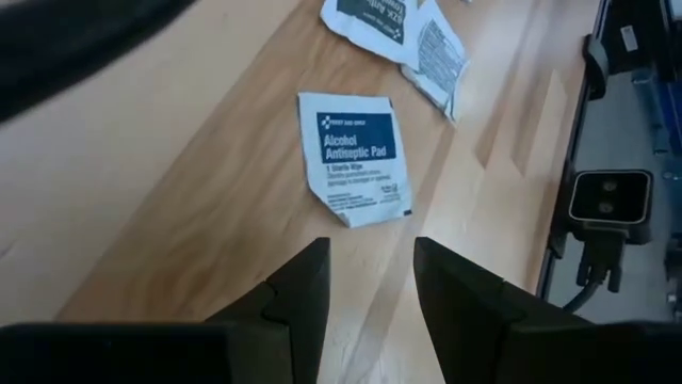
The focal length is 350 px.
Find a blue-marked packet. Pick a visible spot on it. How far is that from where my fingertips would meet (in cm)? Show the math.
Where the fingertips would meet: pixel (375, 255), depth ≈ 11.0 cm
Blue-marked packet: pixel (354, 154), depth ≈ 13.4 cm
Ahead = object depth - fingertip depth = 13.4 - 11.0 = 2.4 cm
Right of the fingertips ≈ -0.6 cm
Down from the fingertips ≈ -3.5 cm
Straight-line distance = sqrt(ahead^2 + right^2 + down^2) = sqrt(2.4^2 + (-0.6)^2 + (-3.5)^2) = 4.3 cm
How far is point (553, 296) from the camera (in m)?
0.239
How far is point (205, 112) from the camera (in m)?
0.100
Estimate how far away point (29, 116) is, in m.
0.075
